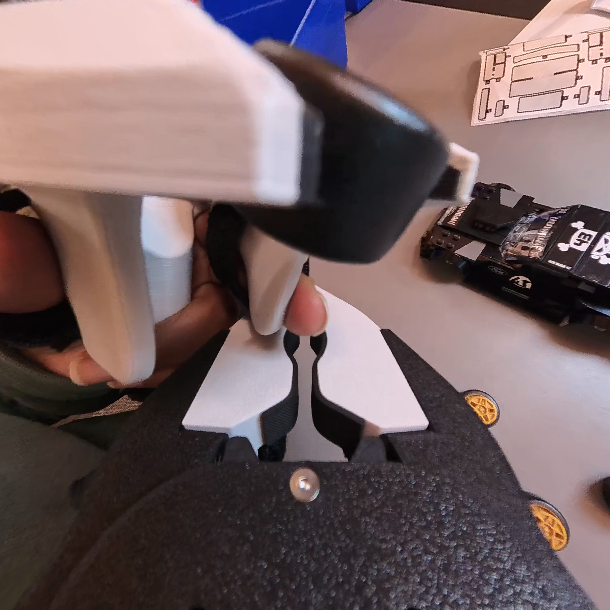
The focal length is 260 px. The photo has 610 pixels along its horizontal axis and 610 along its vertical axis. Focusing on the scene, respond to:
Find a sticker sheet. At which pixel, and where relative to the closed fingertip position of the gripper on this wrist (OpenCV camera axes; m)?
(541, 72), offset (0.220, -0.207, 0.093)

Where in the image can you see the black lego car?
(528, 260)

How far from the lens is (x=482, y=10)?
31.0 centimetres

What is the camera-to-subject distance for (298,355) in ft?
0.769

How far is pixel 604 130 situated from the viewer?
0.213 m

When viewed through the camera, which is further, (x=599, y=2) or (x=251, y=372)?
(x=599, y=2)

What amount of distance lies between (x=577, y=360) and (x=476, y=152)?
199mm

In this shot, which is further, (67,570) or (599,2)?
(599,2)

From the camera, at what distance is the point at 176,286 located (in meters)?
0.091

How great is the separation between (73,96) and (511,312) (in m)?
0.243

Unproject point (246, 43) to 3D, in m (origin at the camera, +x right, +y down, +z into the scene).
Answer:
(-0.087, -0.392, 0.382)

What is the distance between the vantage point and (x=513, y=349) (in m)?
0.182

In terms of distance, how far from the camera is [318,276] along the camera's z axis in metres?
0.257

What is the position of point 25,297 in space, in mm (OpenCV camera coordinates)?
(-55, -1, 50)

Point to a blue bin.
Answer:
(297, 33)

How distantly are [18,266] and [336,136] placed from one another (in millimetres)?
60

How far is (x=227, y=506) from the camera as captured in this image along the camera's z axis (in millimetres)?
46

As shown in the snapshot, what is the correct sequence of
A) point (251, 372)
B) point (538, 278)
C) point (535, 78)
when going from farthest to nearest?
1. point (535, 78)
2. point (538, 278)
3. point (251, 372)

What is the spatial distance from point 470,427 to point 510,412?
14.9 cm

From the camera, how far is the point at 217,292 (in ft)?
0.338
